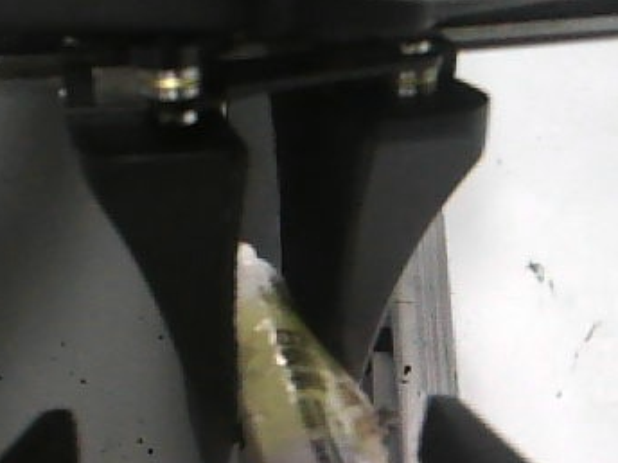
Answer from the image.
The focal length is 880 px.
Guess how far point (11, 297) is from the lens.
46.5 inches

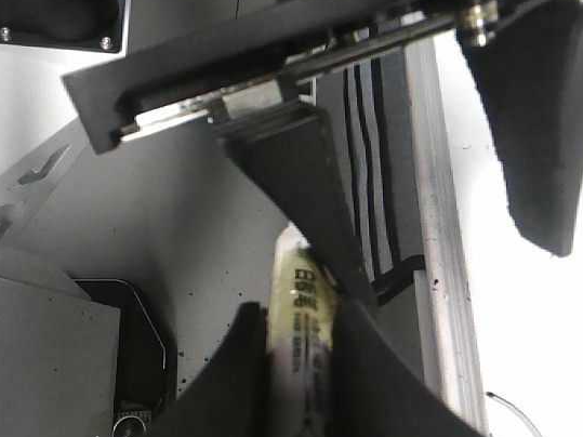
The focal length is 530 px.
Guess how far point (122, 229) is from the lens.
47.5 inches

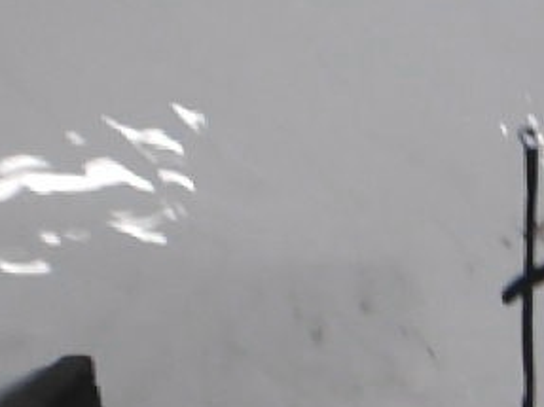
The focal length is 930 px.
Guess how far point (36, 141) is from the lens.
4.5 inches

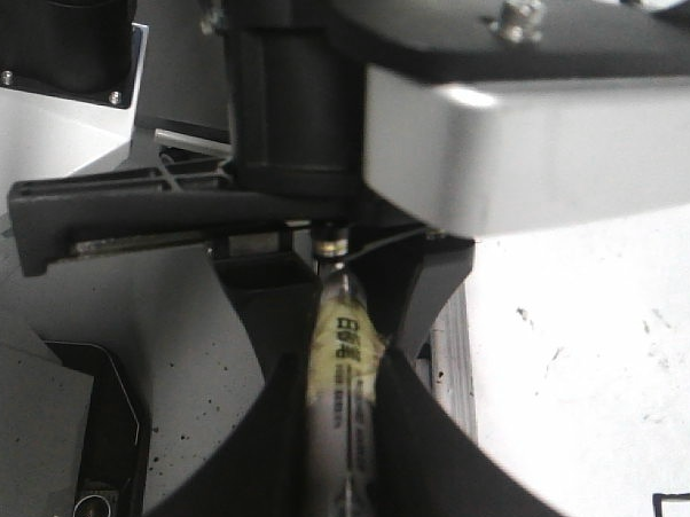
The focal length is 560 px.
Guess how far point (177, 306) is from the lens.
47.5 inches

